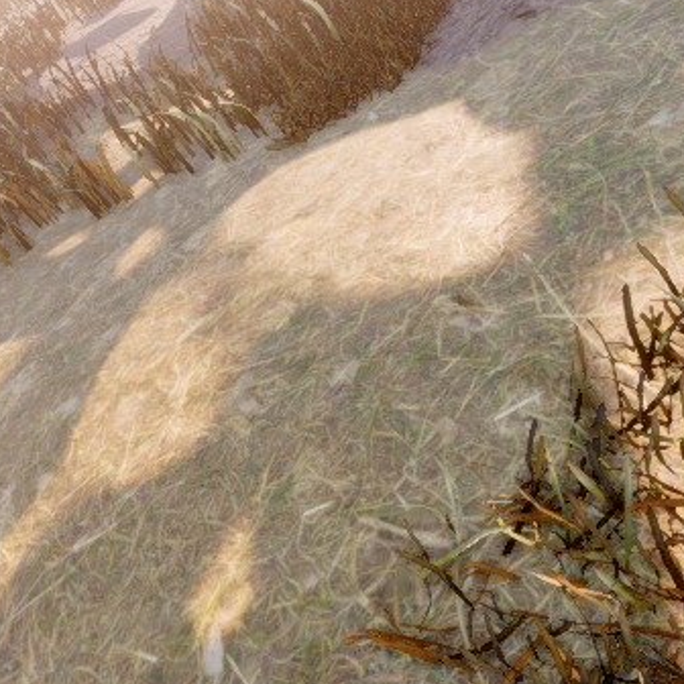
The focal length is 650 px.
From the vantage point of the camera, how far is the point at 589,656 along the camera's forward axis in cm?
228

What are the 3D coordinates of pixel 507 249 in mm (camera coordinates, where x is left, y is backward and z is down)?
(-954, -3807, -561)

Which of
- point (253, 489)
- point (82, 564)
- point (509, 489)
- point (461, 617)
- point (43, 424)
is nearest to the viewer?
point (461, 617)

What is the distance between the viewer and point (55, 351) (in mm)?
6735

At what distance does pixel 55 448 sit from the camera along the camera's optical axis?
5.23 m

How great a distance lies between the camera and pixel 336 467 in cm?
341

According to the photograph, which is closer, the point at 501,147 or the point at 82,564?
the point at 82,564

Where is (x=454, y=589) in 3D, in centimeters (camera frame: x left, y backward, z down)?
(-38, -247, 83)

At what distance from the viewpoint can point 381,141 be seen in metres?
5.83

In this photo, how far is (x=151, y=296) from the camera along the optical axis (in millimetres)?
6325

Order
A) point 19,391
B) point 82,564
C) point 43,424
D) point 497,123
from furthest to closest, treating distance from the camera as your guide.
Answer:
1. point 19,391
2. point 43,424
3. point 497,123
4. point 82,564

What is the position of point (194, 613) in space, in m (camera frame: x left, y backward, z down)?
(0.71, -3.30, 1.25)

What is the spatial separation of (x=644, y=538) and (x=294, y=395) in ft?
6.83

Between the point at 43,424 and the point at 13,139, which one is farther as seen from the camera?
the point at 13,139

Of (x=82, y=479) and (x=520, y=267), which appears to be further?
(x=82, y=479)

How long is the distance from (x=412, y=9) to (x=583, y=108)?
3758 mm

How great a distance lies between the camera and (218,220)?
6.74m

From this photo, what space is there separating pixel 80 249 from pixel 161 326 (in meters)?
4.01

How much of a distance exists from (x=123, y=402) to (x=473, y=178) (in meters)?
3.15

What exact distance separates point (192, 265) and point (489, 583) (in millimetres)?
4501

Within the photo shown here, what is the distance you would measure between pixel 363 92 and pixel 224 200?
194 cm

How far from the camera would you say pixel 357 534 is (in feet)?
10.1

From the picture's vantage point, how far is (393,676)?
102 inches
